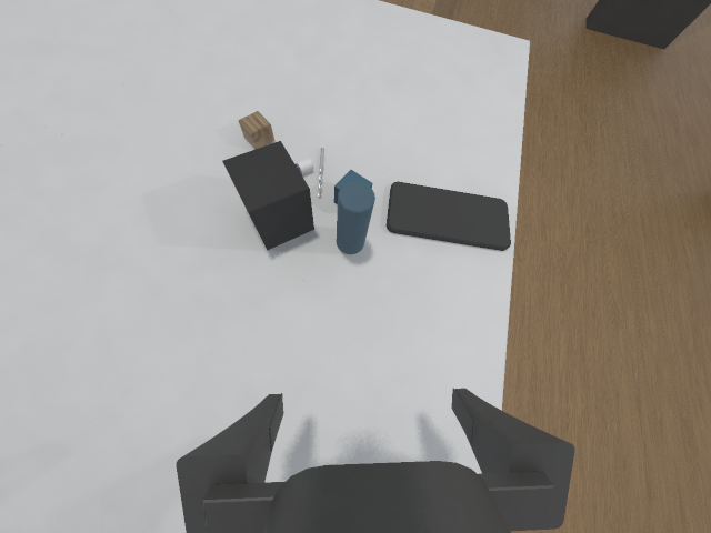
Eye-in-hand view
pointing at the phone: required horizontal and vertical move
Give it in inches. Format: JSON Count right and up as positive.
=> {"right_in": 4.3, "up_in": 3.7}
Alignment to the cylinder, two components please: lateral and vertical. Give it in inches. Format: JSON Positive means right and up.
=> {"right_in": -0.2, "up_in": 3.7}
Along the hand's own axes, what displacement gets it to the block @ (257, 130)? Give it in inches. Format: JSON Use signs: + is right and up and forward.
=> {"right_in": -4.6, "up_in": 7.6, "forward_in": 9.0}
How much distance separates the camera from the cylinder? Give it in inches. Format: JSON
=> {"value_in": 9.2}
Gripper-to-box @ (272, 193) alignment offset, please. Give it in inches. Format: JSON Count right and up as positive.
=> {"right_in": -2.9, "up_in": 4.5}
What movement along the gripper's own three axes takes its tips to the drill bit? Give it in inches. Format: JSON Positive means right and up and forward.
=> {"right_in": -1.6, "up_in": 5.9, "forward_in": 9.2}
